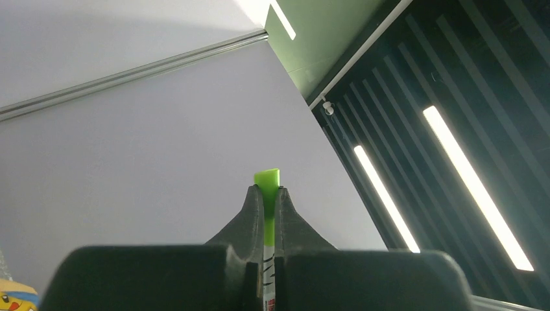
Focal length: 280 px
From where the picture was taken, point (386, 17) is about 213cm away.
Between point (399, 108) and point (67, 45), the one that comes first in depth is point (67, 45).
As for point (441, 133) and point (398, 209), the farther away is point (398, 209).
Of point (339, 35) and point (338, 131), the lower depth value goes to point (339, 35).
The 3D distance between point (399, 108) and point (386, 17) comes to 73cm.
